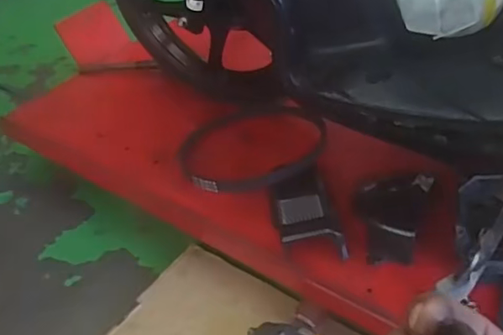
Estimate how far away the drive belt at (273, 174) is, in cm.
98.1
